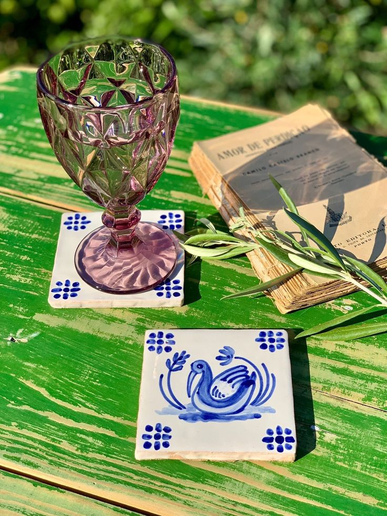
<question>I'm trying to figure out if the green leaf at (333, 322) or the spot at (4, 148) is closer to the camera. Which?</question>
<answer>The green leaf at (333, 322) is nearer.</answer>
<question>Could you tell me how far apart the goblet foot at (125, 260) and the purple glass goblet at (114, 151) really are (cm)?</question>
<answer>Somewhere around 10 centimetres.</answer>
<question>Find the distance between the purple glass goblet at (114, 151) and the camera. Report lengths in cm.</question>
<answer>55 centimetres or so.</answer>
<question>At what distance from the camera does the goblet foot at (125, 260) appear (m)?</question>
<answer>Somewhere near 0.63 metres.</answer>
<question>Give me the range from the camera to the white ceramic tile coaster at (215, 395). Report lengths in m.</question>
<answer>Somewhere near 0.55 metres.</answer>
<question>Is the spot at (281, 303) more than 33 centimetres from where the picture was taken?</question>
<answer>yes</answer>
